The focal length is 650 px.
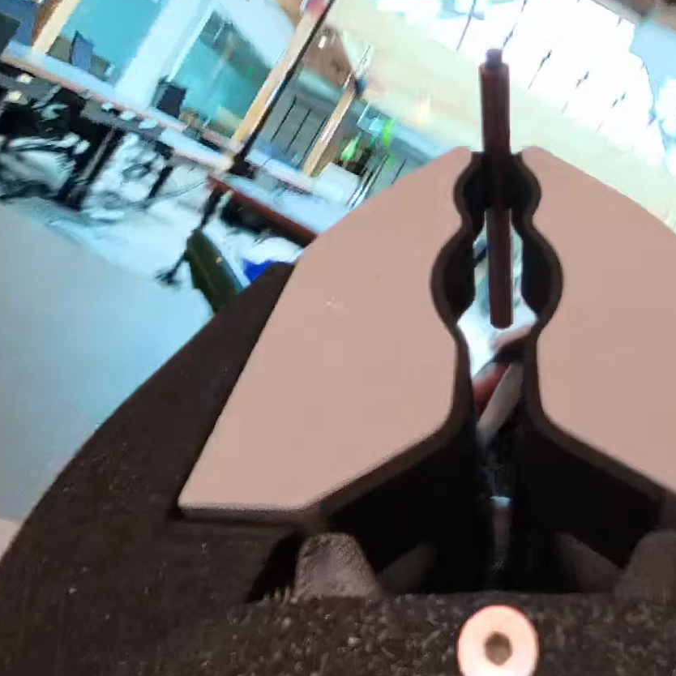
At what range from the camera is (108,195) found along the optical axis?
481.1 centimetres

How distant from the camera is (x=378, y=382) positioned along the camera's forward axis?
0.080 m

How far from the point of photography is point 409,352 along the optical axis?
83 millimetres

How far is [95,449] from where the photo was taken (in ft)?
0.270

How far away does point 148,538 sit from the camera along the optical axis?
0.240 feet

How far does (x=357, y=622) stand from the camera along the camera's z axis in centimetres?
5.9

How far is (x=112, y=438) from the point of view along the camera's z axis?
0.083 meters
